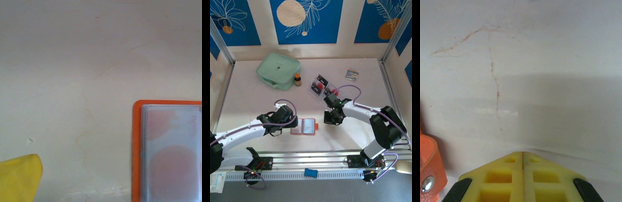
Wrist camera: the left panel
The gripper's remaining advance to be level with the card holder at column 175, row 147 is 58 millimetres.
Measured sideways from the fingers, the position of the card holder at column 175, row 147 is 51 millimetres to the right.
